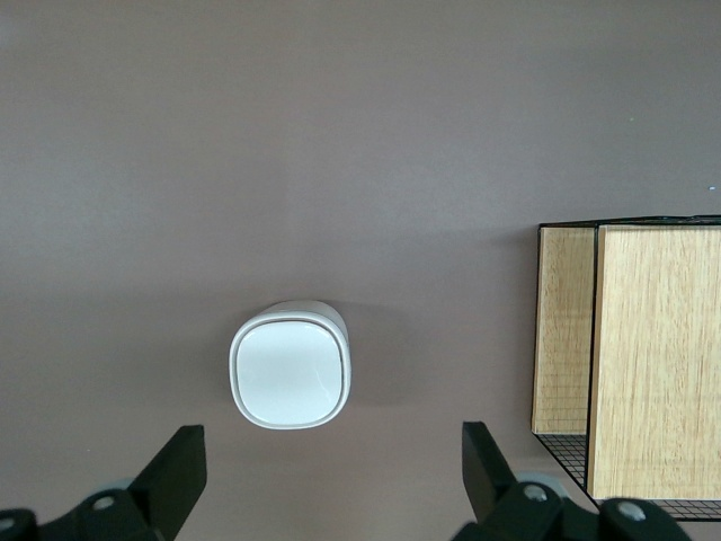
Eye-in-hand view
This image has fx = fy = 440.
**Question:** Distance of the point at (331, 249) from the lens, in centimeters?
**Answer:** 60.4

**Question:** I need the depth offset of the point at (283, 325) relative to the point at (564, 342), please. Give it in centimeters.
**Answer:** -12.7

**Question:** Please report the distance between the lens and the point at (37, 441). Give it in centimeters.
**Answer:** 61.8

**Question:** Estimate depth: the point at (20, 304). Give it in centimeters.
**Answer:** 60.4

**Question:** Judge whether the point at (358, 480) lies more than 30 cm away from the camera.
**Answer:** yes

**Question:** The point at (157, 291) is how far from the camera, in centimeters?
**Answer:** 60.5

